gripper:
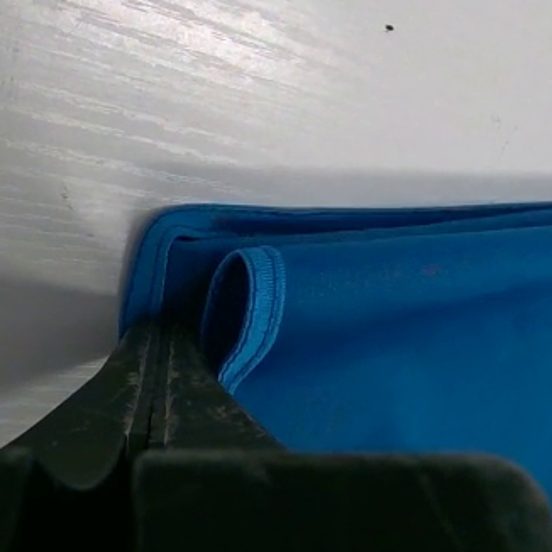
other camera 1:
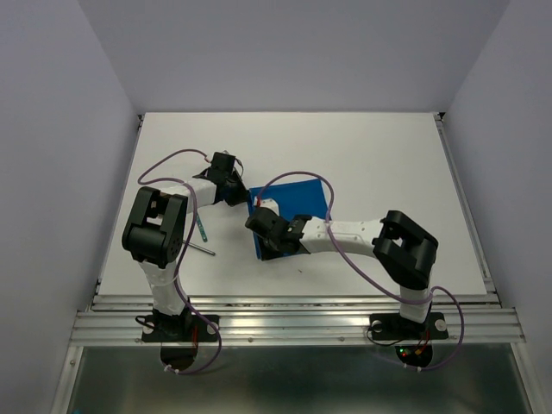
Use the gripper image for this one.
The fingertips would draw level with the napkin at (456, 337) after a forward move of 0.9 inches.
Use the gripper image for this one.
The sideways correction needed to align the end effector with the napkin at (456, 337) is 3.4 inches to the right.
